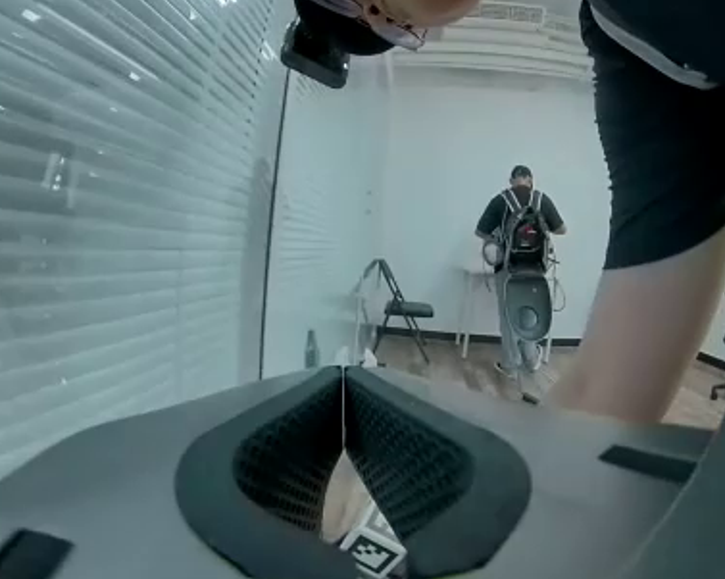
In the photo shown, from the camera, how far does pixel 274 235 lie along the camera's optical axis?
0.49 metres

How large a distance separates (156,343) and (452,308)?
2.53 meters

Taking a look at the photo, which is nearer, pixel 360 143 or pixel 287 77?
pixel 287 77

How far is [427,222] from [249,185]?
7.433 ft

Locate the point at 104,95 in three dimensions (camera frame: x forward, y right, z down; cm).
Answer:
(14.1, -19.9, -14.0)

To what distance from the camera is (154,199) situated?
0.23m

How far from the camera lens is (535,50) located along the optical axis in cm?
175.2

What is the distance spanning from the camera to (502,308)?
6.002 feet

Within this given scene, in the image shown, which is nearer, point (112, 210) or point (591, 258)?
point (112, 210)

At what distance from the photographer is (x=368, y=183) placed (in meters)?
1.40

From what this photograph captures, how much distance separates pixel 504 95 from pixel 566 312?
6.956 ft

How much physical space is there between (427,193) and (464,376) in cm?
151.5

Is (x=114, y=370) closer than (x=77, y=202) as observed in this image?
No

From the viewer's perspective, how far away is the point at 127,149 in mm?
180

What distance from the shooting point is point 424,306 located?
7.560 ft

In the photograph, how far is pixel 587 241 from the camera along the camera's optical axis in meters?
2.37

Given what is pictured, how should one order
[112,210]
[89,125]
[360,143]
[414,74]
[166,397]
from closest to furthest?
1. [89,125]
2. [112,210]
3. [166,397]
4. [360,143]
5. [414,74]

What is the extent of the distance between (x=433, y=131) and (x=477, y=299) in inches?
61.46

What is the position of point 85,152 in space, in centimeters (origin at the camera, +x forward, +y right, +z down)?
(14.4, -20.4, -9.1)

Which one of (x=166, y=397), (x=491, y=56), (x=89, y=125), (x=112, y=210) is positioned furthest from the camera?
(x=491, y=56)

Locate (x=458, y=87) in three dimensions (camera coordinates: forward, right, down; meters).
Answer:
(2.268, 0.955, -1.857)

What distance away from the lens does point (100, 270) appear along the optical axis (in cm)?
18.4

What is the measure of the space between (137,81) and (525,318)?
202.8 centimetres
